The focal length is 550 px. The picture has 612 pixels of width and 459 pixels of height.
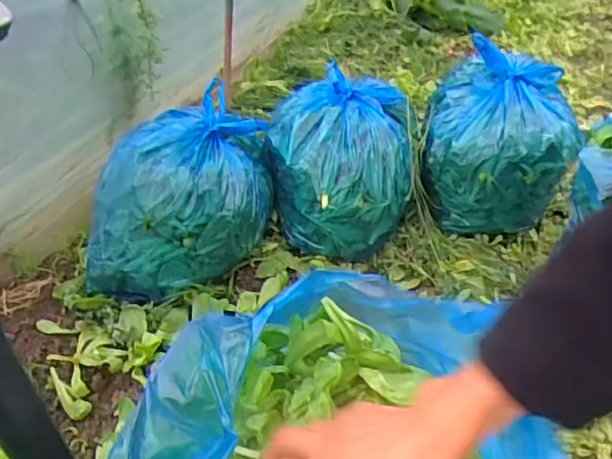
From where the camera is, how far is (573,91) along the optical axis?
1821mm

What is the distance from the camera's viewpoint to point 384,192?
1.11 m

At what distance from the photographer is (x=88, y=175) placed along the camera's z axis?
1273mm

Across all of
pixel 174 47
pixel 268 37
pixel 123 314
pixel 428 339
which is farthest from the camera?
pixel 268 37

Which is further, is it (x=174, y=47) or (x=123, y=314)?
(x=174, y=47)

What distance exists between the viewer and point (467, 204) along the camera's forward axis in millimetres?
1146

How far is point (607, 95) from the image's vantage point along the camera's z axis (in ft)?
5.83

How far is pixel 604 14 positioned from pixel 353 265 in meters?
2.10

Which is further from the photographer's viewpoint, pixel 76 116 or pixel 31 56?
pixel 76 116

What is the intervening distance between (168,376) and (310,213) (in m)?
0.63

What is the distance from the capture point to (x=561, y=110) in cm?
115.0

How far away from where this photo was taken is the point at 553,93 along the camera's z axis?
3.816ft

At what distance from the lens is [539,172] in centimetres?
110.6

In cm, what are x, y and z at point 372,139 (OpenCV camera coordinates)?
(13.3, -17.7, 108.2)

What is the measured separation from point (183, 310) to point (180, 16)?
915 millimetres

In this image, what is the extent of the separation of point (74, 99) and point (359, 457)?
3.437ft

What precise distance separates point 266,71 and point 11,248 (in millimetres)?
1149

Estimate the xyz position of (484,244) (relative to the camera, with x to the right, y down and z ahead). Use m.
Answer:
(0.379, 0.032, 1.164)

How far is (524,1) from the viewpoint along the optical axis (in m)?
2.21

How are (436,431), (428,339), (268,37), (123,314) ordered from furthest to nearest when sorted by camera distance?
1. (268,37)
2. (123,314)
3. (428,339)
4. (436,431)

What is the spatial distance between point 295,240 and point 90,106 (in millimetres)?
537

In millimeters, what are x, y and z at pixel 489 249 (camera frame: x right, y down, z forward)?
(388, 42, 1153)

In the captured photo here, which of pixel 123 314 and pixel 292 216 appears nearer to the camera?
pixel 123 314
